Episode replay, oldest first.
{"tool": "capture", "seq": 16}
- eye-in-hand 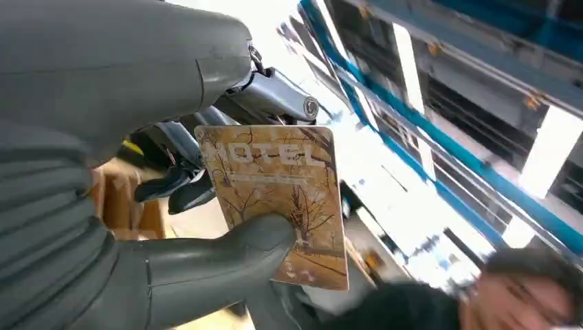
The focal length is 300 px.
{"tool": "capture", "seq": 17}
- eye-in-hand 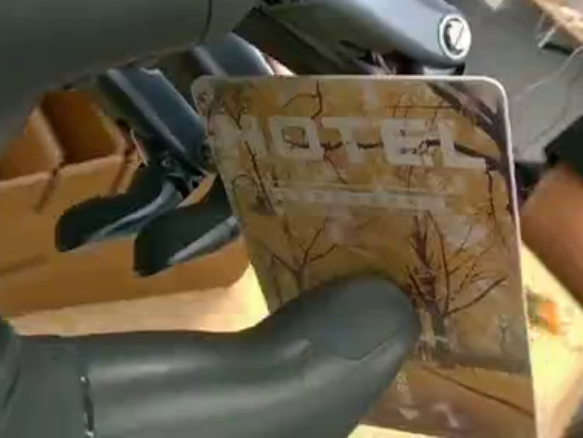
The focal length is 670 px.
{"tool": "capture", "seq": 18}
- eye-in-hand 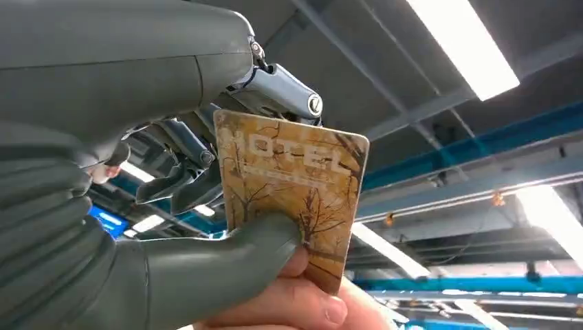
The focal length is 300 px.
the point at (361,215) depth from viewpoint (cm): 286.0
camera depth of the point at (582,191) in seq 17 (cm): 66.6
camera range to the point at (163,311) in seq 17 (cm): 36.3
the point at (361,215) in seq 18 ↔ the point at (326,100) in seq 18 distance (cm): 120.1
